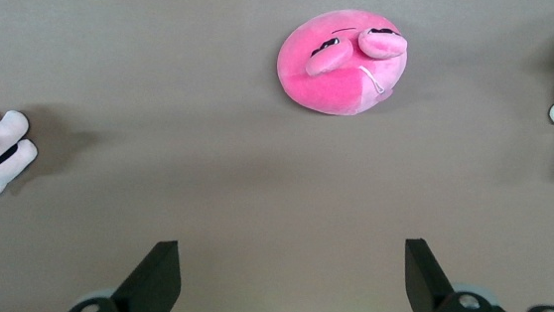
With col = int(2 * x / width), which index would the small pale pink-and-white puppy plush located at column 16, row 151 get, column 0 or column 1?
column 0
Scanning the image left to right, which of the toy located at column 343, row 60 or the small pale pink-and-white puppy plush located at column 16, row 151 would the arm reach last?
the toy
